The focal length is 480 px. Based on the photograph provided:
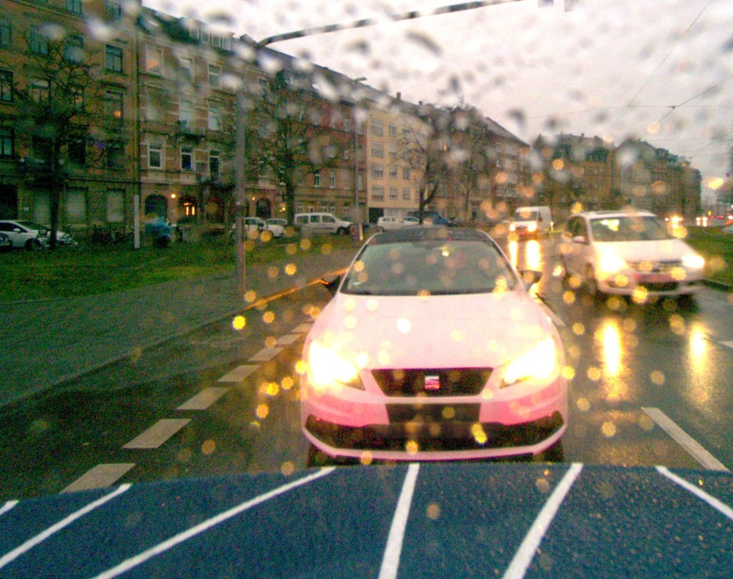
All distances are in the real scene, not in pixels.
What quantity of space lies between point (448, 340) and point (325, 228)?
33273 millimetres

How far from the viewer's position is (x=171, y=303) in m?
10.0

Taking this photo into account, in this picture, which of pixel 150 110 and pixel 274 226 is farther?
pixel 150 110

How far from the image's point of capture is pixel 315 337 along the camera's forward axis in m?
3.64

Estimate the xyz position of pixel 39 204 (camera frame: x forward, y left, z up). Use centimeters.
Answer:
(3324, 2085, 570)

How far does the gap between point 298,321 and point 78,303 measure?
4713mm

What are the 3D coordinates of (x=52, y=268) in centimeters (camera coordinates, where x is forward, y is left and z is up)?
(1627, 968, 77)

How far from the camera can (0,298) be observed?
10761 millimetres

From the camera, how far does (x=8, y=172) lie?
3146 cm

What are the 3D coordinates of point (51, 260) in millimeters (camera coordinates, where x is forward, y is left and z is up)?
(18663, 11134, 1165)

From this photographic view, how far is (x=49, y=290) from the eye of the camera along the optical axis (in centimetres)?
1186

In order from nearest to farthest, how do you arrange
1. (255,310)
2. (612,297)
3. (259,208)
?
(612,297), (255,310), (259,208)

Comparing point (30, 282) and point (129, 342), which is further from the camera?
point (30, 282)

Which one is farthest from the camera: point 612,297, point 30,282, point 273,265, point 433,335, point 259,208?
point 259,208

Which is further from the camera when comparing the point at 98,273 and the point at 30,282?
the point at 98,273

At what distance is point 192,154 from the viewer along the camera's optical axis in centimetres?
4045

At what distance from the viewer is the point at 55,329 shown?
311 inches

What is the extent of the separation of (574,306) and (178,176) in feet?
123

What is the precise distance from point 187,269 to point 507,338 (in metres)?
14.2

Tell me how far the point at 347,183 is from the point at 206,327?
4827 centimetres

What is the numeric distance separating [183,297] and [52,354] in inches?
154

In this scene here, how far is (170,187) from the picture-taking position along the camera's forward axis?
39.2m

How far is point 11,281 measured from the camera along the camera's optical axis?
527 inches
